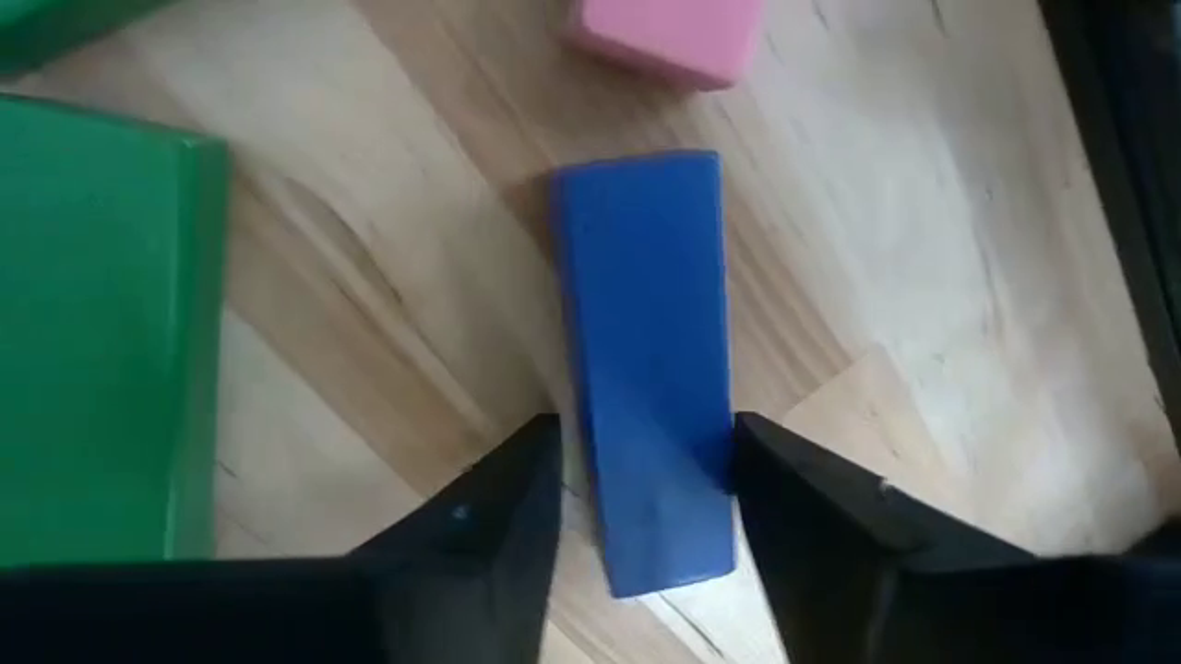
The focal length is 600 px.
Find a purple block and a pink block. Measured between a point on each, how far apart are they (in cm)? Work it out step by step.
Purple block: pixel (643, 369), depth ~ 9.5 cm
Pink block: pixel (668, 37), depth ~ 9.0 cm
Offset across the image ~ 5.1 cm
Depth offset = 9.5 - 9.0 = 0.5 cm
Distance = sqrt(offset across the image**2 + depth offset**2) = sqrt(5.1**2 + 0.5**2) = 5.1 cm
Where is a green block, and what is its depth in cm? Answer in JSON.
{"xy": [102, 316], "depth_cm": 7.8}
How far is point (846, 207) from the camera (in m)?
0.118
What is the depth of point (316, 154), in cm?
9.4
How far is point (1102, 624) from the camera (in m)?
0.039
